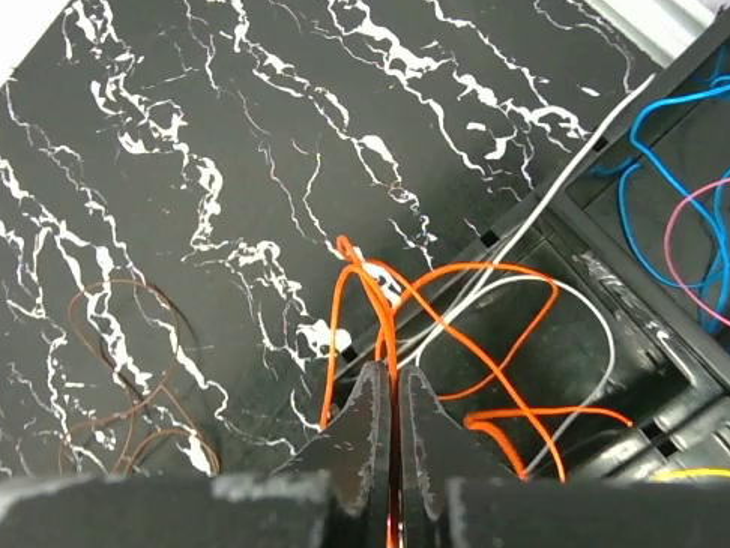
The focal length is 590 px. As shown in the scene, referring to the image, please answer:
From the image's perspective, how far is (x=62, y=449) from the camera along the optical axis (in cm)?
44.9

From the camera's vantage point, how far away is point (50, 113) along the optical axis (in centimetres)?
48.7

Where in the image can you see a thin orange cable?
(422, 302)

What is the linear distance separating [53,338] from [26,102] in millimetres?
194

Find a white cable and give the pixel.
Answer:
(603, 323)

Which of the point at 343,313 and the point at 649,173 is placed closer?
the point at 649,173

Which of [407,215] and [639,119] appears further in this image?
[407,215]

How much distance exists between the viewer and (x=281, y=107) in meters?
0.415

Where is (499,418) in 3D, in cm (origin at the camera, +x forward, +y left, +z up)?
(33.9, -7.9, -8.5)

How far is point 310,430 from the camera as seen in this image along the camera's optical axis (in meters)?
0.382

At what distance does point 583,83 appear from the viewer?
34.6 centimetres

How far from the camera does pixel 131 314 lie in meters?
0.440

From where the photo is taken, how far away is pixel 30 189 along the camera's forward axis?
486mm

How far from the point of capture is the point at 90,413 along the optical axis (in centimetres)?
44.4

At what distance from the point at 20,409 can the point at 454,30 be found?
426 mm

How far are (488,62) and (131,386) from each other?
1.093 ft

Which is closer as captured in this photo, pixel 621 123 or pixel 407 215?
pixel 621 123

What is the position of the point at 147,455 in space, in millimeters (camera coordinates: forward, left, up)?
(423, 155, -130)

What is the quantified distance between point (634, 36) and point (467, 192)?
13.2 centimetres
